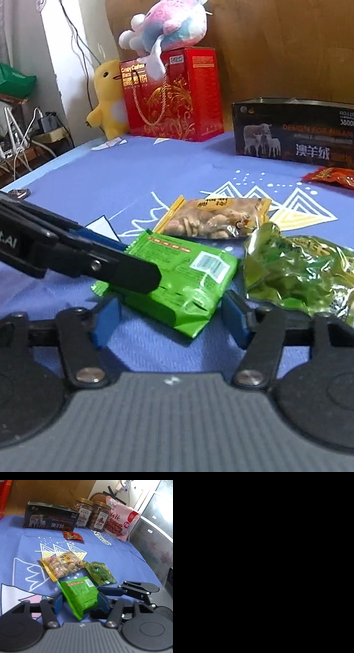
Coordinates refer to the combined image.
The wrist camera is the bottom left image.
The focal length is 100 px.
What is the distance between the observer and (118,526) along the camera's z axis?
0.538m

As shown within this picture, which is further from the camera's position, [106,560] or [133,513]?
[133,513]

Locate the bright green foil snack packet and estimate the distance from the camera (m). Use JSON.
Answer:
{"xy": [81, 595], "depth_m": 0.153}

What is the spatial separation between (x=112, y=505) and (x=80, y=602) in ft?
1.830

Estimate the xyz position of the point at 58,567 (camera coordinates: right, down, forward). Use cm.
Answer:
(-5.3, 0.2, 18.1)

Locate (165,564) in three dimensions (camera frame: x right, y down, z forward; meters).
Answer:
(0.530, -0.020, 0.505)

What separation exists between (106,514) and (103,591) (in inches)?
17.44

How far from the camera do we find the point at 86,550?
30.6 cm

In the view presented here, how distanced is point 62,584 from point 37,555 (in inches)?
4.10

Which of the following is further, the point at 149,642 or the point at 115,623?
the point at 115,623

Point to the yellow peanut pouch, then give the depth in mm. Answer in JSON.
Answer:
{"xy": [59, 565], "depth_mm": 185}

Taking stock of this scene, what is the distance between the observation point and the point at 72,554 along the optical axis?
227 millimetres

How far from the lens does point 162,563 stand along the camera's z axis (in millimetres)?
525

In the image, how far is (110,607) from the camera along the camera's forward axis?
9.3 centimetres

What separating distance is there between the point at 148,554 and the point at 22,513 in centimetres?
81.8

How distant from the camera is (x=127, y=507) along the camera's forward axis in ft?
1.589

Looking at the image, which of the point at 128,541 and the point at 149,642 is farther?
the point at 128,541

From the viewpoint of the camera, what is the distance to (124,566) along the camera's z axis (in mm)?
345

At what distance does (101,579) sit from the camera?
22.5cm
